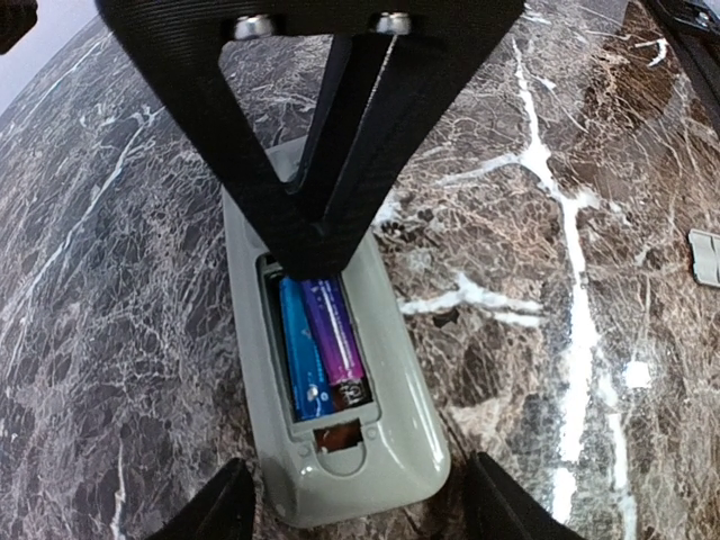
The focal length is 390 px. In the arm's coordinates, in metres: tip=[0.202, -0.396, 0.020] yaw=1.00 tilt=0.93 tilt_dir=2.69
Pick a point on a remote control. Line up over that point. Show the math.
Remote control: at (371, 451)
Spot straight below the gripper: (359, 476)
Error right in the picture ≈ 0.005 m
Error up in the picture ≈ 0.007 m
Picture right, in the arm's axes = (cos(yaw), sin(yaw)) = (cos(1.00), sin(1.00)) = (0.540, 0.841)
Picture up, in the arm's axes = (-sin(yaw), cos(yaw)) = (-0.841, 0.540)
Move = error right × picture right + error up × picture up = 0.005 × (0.540, 0.841) + 0.007 × (-0.841, 0.540) = (-0.003, 0.008) m
Target = tip + move = (0.202, -0.396) + (-0.003, 0.008) = (0.199, -0.388) m
Length of the move = √((-0.003)² + 0.008²) = 0.009 m
Lined up before moving (within 0.02 m)? 0.009 < 0.02, so yes
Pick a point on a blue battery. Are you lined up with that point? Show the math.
Blue battery: at (295, 350)
Spot straight below the gripper: (359, 476)
Error right in the picture ≈ -0.015 m
Error up in the picture ≈ 0.033 m
Picture right, in the arm's axes = (cos(yaw), sin(yaw)) = (cos(1.00), sin(1.00)) = (0.540, 0.841)
Picture up, in the arm's axes = (-sin(yaw), cos(yaw)) = (-0.841, 0.540)
Move = error right × picture right + error up × picture up = -0.015 × (0.540, 0.841) + 0.033 × (-0.841, 0.540) = (-0.036, 0.005) m
Target = tip + move = (0.202, -0.396) + (-0.036, 0.005) = (0.166, -0.391) m
Length of the move = √((-0.036)² + 0.005²) = 0.036 m
Lined up (within 0.02 m)? 0.036 ≥ 0.02, so no
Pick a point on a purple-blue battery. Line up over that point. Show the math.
Purple-blue battery: at (339, 339)
Spot straight below the gripper: (359, 476)
Error right in the picture ≈ -0.002 m
Error up in the picture ≈ 0.035 m
Picture right, in the arm's axes = (cos(yaw), sin(yaw)) = (cos(1.00), sin(1.00)) = (0.540, 0.841)
Picture up, in the arm's axes = (-sin(yaw), cos(yaw)) = (-0.841, 0.540)
Move = error right × picture right + error up × picture up = -0.002 × (0.540, 0.841) + 0.035 × (-0.841, 0.540) = (-0.031, 0.017) m
Target = tip + move = (0.202, -0.396) + (-0.031, 0.017) = (0.171, -0.379) m
Length of the move = √((-0.031)² + 0.017²) = 0.035 m
Lined up before moving (within 0.02 m)? 0.035 ≥ 0.02, so no
